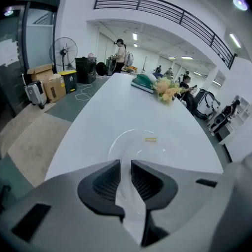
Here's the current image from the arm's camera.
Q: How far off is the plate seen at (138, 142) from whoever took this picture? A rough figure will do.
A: ~0.19 m
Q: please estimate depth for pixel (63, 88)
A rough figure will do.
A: ~1.35 m
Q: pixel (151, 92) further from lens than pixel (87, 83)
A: nope
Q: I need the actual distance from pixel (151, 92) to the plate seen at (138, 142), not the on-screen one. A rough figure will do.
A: ~0.37 m
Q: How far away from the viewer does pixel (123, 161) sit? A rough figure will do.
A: ~0.16 m
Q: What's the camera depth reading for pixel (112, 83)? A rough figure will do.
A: ~0.43 m
